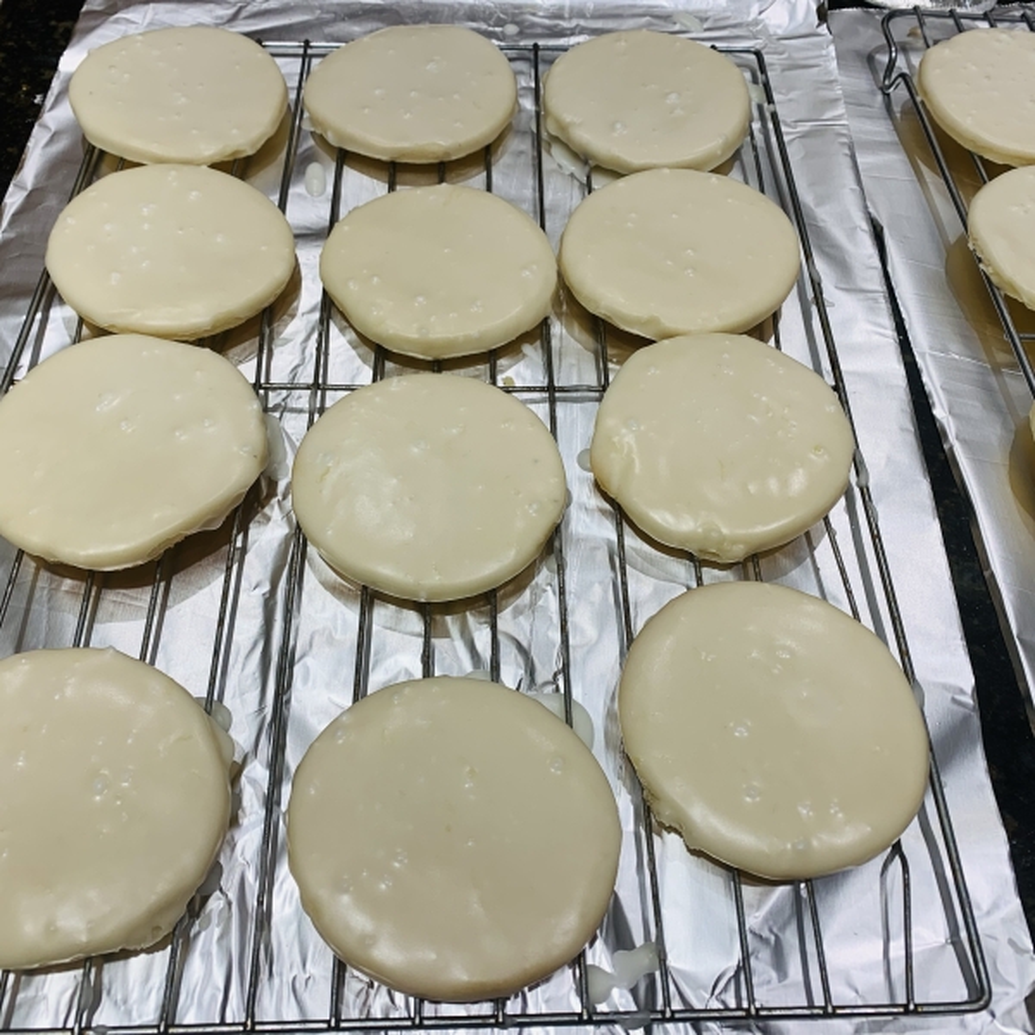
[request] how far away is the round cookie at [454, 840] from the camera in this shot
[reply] 13.8 in
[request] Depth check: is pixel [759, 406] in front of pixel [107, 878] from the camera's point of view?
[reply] no
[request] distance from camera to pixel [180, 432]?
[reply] 16.2 in
